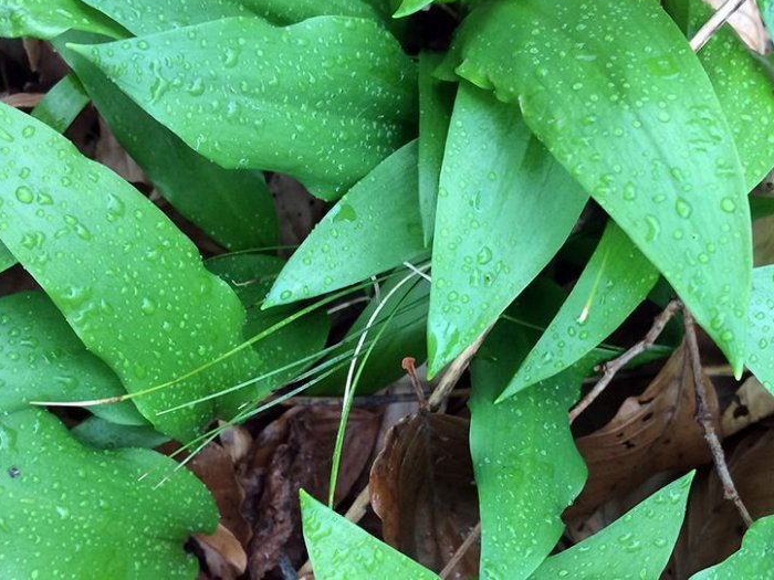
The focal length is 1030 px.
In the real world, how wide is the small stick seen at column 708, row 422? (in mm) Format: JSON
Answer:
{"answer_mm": 4}
